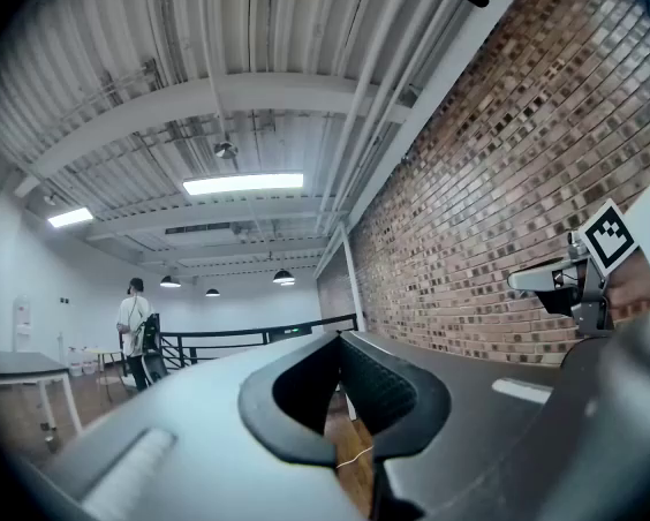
How far does the camera sit from point column 450, row 209? Tell me briefly.
1.01 m, roughly.

Estimate the camera's range to point column 440, row 202. Tell me briefly.
1.08 m, roughly.

What's the depth to point column 249, row 127? Tell me briefly.
Around 1.48 m.

How far off is point column 312, row 158 from whoever took this picture? Tell me briefly.
I'd say 2.08 m.

Am I right that point column 277, row 158 is closer to the camera than point column 409, row 227, or not?
nope

